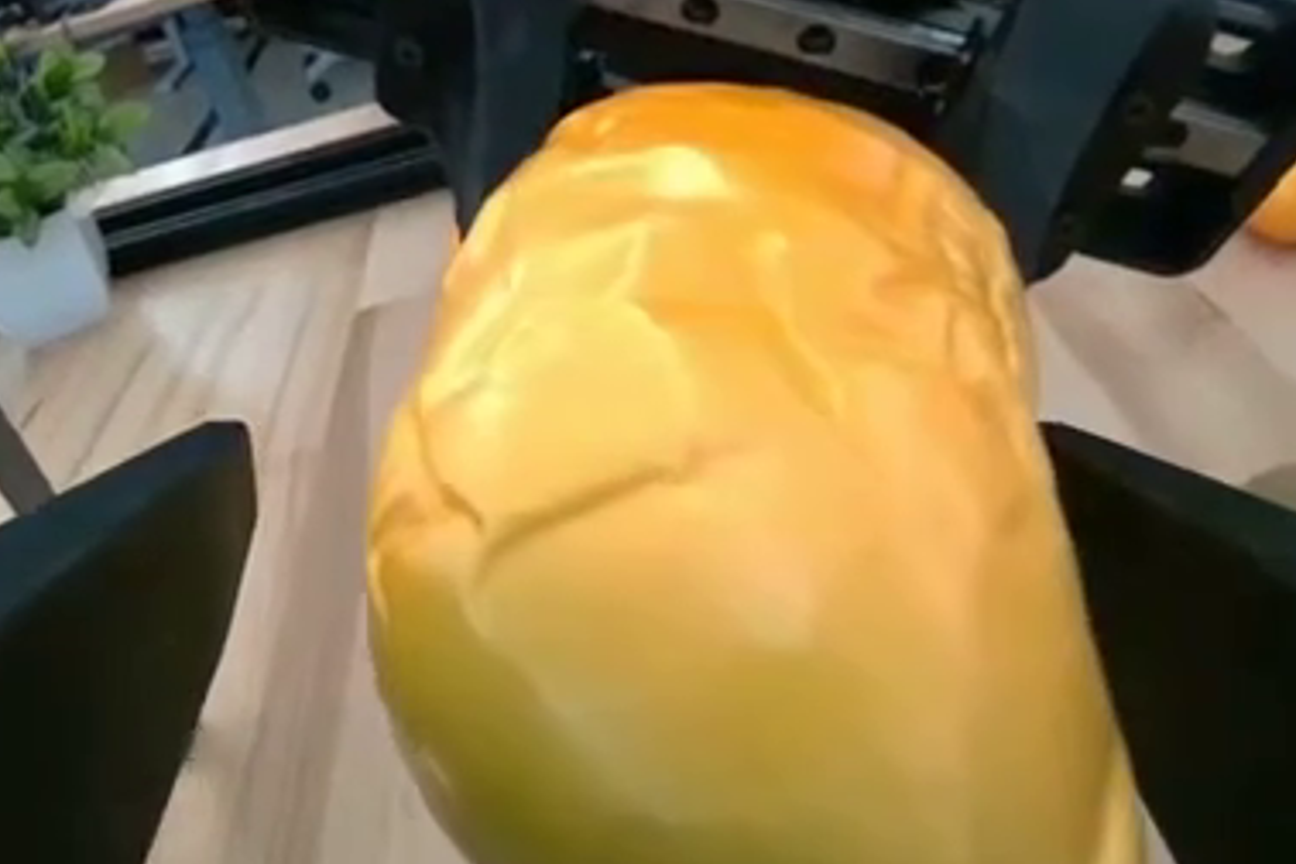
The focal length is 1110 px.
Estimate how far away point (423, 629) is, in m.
0.08
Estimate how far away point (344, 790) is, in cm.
30.2
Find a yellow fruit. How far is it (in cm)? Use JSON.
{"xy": [732, 653], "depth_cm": 6.8}
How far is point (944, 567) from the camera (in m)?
0.07
